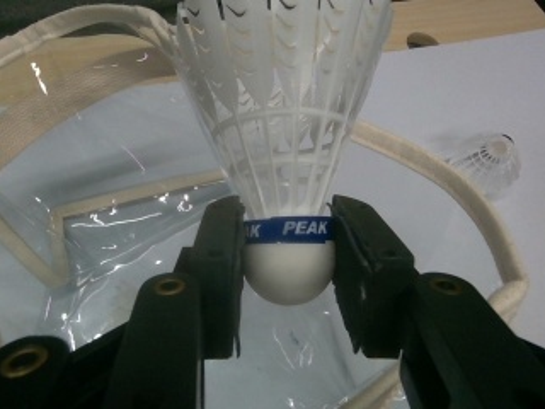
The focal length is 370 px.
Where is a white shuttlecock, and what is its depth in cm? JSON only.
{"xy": [484, 157], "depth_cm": 40.1}
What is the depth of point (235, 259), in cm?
7.9
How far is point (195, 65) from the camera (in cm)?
9.2
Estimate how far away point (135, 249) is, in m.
0.307
